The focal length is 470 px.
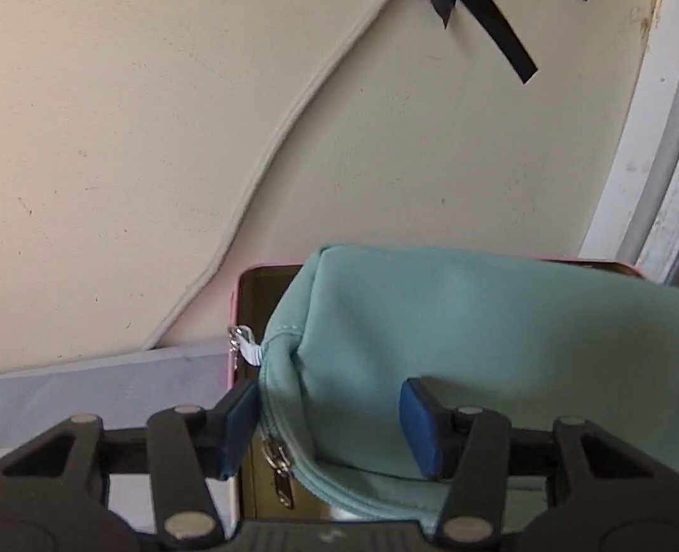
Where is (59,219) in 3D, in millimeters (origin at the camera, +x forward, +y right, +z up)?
(226, -153, 32)

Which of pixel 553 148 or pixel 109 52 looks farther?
pixel 553 148

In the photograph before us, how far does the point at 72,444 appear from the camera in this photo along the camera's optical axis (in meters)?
0.082

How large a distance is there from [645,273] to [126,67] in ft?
1.580

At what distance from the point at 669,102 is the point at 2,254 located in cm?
51.3

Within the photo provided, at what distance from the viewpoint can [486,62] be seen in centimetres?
28.0

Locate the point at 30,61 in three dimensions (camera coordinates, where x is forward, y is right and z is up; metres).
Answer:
(0.175, -0.148, 0.104)

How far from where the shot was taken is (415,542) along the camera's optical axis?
59 mm

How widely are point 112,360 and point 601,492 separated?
283 mm

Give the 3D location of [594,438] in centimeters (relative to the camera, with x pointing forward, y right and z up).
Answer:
(8.5, 5.4, -3.4)

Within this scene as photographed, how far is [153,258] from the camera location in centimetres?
26.5

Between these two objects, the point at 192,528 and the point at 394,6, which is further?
the point at 394,6

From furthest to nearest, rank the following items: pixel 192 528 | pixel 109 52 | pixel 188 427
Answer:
pixel 109 52 > pixel 188 427 > pixel 192 528

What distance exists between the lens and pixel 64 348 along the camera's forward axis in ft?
0.884

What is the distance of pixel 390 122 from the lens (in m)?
0.279

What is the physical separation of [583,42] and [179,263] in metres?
0.336

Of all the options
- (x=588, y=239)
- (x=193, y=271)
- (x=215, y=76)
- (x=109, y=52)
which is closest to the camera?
(x=109, y=52)

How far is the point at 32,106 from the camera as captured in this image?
0.614ft

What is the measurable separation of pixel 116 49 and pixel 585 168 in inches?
14.99

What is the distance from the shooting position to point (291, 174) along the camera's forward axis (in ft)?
0.893

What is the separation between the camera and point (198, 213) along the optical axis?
26.1 cm

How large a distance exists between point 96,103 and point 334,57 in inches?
5.06
